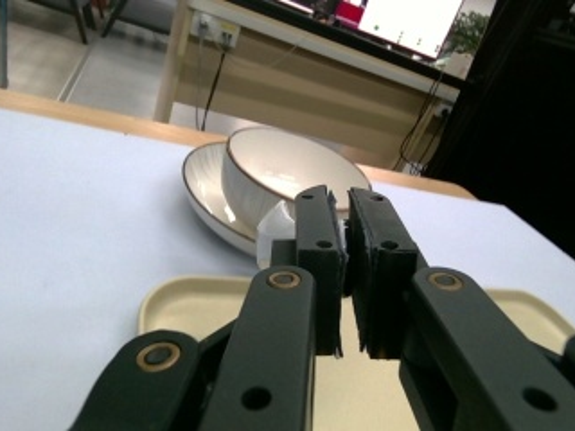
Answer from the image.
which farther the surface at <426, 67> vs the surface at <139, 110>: The surface at <139, 110>
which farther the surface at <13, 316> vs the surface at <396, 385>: The surface at <396, 385>
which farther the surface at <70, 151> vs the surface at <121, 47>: The surface at <121, 47>
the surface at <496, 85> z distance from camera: 1.43m
